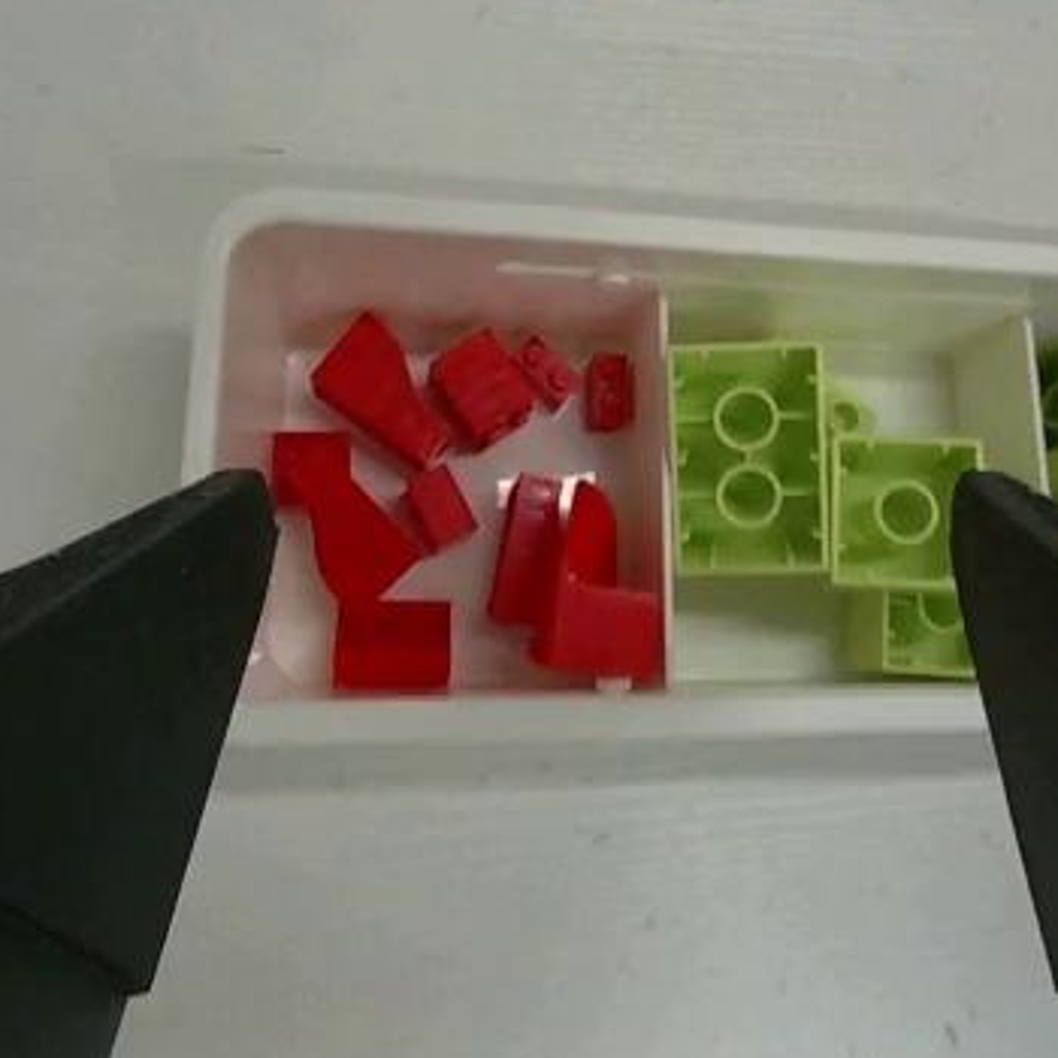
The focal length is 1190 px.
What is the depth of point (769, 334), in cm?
27.7
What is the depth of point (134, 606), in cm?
11.1
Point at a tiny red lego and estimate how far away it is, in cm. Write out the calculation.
Pixel: (358, 379)
Endpoints: (333, 345), (449, 438)
Apparent span = √((449 - 333)² + (438 - 345)²) = 149 px
True span ≈ 3.2 cm
Depth = focal length · true span / apparent span = 1190 · 3.2 / 149 = 25.6 cm
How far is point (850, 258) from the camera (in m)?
0.243
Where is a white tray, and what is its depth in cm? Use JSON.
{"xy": [929, 321], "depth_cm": 27.5}
